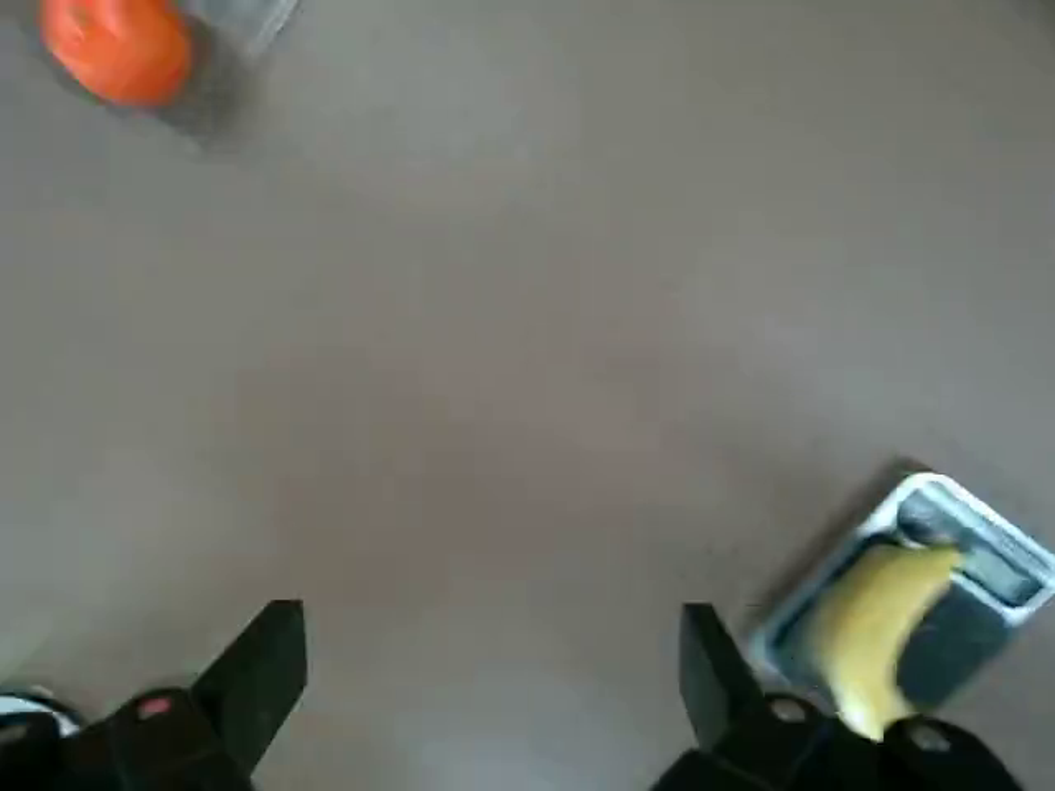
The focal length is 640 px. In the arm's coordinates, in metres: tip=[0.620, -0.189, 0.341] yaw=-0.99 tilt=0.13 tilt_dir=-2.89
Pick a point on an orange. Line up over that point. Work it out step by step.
Orange: pixel (114, 46)
Spot straight below the gripper: (546, 357)
Gap right in the picture ~ -0.249 m
Gap up in the picture ~ 0.202 m
Picture right, in the arm's axes = (cos(yaw), sin(yaw)) = (cos(-0.99), sin(-0.99)) = (0.549, -0.836)
Picture up, in the arm's axes = (-sin(yaw), cos(yaw)) = (0.836, 0.549)
Move = gap right * picture right + gap up * picture up = -0.249 * (0.549, -0.836) + 0.202 * (0.836, 0.549) = (0.032, 0.319) m
Target = tip + move = (0.620, -0.189) + (0.032, 0.319) = (0.652, 0.130) m
Distance to move = sqrt(0.032**2 + 0.319**2) = 0.321 m
Already lined up (within 0.02 m)? 0.321 >= 0.02, so no
